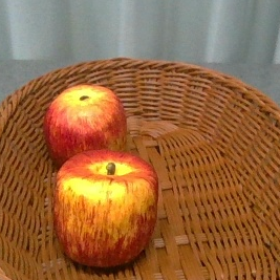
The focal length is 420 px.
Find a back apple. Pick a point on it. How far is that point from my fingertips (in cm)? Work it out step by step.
Where the fingertips would meet: at (160, 226), depth ~ 10.2 cm
Back apple: at (85, 120), depth ~ 33.1 cm
Forward = object depth - fingertip depth = 33.1 - 10.2 = 22.9 cm
Right of the fingertips ~ -3.9 cm
Down from the fingertips ~ -3.6 cm
Straight-line distance = sqrt(forward**2 + right**2 + down**2) = sqrt(22.9**2 + (-3.9)**2 + (-3.6)**2) = 23.5 cm
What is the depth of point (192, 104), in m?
0.436
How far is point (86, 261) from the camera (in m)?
0.265
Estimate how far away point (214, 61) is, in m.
0.677
